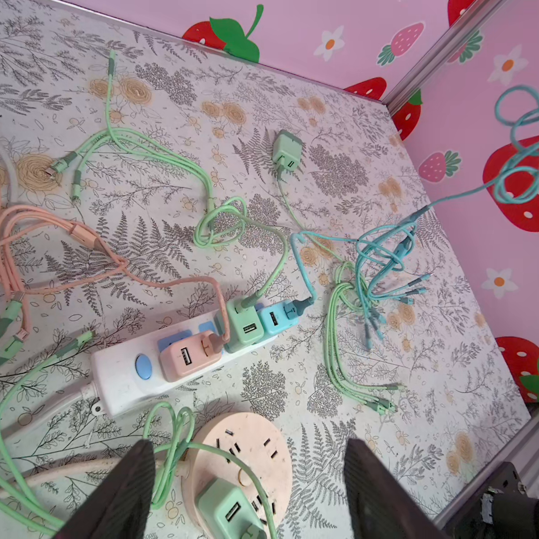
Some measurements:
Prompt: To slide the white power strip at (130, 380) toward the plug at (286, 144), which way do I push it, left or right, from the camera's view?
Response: Right.

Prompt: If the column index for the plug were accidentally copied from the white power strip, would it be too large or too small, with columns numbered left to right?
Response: Too small.

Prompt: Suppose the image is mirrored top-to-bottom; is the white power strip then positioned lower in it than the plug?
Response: No.

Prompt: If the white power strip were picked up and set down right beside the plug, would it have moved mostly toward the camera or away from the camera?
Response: Away from the camera.

